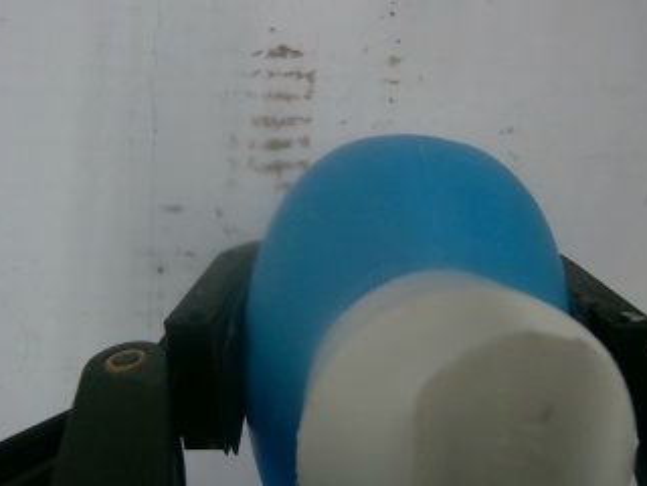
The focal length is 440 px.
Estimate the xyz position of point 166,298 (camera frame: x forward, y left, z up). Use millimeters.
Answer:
(229, 80, -29)

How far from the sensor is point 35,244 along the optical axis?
0.226m

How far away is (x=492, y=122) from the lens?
0.221m

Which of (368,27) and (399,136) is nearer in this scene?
(399,136)

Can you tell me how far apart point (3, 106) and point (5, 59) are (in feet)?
0.072

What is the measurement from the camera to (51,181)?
8.79 inches

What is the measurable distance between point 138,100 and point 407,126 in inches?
5.27

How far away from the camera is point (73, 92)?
219 mm

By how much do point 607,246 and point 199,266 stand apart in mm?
217

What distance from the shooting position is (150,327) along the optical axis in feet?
0.755

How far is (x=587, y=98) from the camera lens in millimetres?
220

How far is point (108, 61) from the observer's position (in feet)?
0.715

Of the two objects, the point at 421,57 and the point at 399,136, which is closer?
the point at 399,136

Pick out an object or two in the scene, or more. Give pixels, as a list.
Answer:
- blue bottle [401,221]

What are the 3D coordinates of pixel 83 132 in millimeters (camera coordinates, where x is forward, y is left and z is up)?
(221, 118, 54)

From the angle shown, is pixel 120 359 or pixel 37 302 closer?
pixel 120 359

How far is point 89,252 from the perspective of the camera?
22.7 cm

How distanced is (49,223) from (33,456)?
0.188 meters
